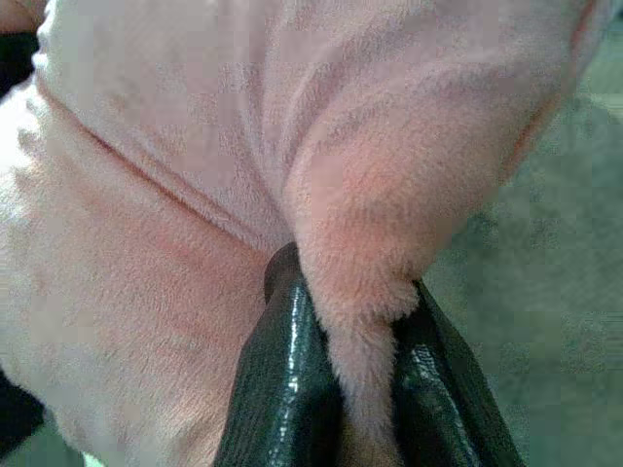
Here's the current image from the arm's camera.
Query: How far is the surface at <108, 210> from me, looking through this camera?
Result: 119 millimeters
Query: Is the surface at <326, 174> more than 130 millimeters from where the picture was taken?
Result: nope
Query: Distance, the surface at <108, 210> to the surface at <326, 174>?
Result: 82 millimeters
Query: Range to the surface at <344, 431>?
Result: 61 millimeters
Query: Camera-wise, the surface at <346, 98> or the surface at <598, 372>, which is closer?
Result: the surface at <346, 98>
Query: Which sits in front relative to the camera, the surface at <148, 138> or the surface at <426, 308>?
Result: the surface at <426, 308>
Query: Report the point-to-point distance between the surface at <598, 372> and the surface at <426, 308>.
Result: 364 millimeters
